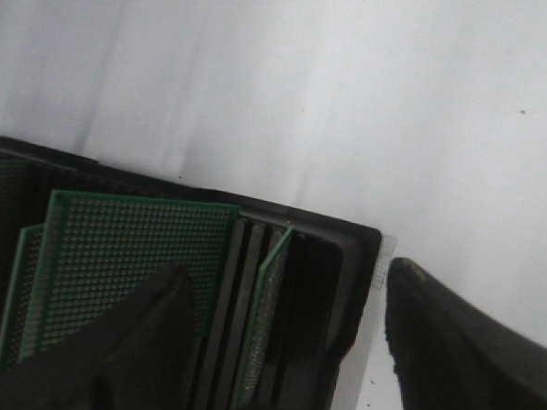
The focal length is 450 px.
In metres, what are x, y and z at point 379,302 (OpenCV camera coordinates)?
(0.048, 0.044, 0.205)

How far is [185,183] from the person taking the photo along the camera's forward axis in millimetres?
255

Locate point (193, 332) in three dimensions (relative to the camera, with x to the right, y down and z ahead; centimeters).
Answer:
(-2.1, 3.4, 12.1)

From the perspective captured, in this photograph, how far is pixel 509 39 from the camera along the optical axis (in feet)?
0.64

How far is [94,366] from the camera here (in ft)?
0.24

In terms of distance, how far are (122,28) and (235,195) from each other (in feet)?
0.46

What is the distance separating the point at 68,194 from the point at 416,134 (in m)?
0.15

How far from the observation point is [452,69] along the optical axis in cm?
20.4

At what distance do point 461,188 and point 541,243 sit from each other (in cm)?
3.7

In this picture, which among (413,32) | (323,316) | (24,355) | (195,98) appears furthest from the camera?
(195,98)

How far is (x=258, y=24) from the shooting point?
249mm

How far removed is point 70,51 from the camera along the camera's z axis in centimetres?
30.4

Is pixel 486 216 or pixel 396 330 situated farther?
pixel 486 216

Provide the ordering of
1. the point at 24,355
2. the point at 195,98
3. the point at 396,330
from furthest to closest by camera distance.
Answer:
the point at 195,98, the point at 24,355, the point at 396,330

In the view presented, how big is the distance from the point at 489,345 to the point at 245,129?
187mm

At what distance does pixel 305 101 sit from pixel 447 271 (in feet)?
0.35

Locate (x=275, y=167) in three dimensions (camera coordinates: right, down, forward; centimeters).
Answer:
(0.1, -2.0, 23.4)

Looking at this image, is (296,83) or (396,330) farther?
(296,83)

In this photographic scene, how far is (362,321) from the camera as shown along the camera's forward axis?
0.21m

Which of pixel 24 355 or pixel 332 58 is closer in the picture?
pixel 24 355

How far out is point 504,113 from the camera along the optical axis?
19.3 cm

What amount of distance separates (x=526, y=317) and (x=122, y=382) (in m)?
0.16

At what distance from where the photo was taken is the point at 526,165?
0.616 feet
